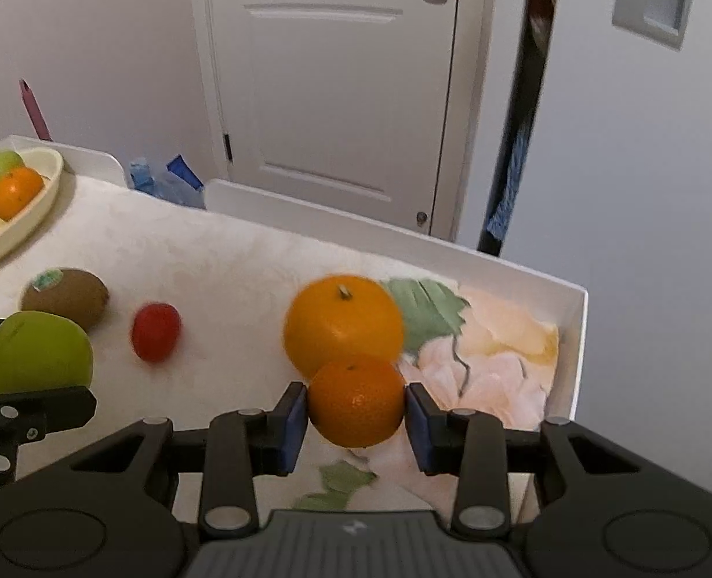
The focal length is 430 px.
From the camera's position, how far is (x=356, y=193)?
1.356m

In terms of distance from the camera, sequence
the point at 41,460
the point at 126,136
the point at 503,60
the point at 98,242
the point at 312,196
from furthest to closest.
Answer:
the point at 312,196 → the point at 126,136 → the point at 98,242 → the point at 503,60 → the point at 41,460

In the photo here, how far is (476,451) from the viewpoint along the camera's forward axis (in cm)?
7.9

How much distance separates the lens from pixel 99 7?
794mm

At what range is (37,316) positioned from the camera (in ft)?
0.474

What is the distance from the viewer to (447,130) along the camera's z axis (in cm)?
107.4

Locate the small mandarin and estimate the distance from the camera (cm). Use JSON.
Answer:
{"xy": [356, 400], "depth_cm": 12.7}

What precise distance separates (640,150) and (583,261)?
0.322 ft

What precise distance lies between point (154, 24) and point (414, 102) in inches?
31.23

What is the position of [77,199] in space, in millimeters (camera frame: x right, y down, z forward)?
(-265, -85, 346)

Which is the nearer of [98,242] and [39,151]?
[98,242]

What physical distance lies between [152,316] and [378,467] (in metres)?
0.144

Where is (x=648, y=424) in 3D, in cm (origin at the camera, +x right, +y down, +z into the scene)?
(31.7, 14.6, 37.4)

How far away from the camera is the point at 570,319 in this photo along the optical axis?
0.747 ft

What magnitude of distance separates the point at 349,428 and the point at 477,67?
1.026 meters

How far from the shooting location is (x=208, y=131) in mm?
1406

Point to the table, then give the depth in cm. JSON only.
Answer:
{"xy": [231, 281], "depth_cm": 27.2}

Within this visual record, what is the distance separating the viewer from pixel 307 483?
7.17 inches
